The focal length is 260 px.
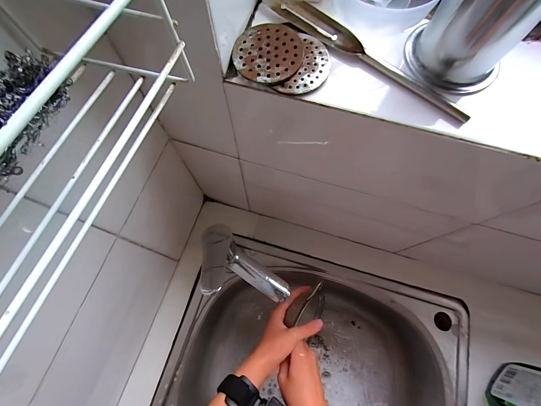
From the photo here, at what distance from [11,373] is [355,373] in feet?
1.853

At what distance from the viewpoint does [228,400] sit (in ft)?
1.046

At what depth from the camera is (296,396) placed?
1.126ft

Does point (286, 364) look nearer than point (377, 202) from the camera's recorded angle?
Yes

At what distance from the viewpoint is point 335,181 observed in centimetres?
59.0

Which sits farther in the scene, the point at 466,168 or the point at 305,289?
the point at 466,168

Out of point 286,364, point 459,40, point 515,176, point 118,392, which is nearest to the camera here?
point 459,40

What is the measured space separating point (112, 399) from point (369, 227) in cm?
54.6

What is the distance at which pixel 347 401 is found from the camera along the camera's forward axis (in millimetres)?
532

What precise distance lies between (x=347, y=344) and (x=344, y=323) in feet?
0.137

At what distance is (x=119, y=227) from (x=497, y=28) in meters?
0.377

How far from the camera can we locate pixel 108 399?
1.319ft

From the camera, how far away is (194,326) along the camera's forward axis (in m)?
0.457

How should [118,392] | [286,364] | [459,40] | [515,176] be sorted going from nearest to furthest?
[459,40] → [286,364] → [118,392] → [515,176]

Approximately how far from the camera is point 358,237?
54.0 centimetres

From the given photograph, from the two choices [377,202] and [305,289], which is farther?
[377,202]

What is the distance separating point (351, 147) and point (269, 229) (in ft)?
0.839

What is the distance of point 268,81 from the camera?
20.4 cm

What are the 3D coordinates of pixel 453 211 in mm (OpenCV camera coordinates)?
(399, 18, 563)

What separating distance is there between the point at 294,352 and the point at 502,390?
1.087 feet

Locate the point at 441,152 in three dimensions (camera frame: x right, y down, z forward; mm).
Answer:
(361, -107, 544)

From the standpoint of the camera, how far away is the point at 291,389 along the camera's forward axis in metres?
0.349

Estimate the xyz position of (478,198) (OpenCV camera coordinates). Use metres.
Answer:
(0.434, -0.008, 0.538)
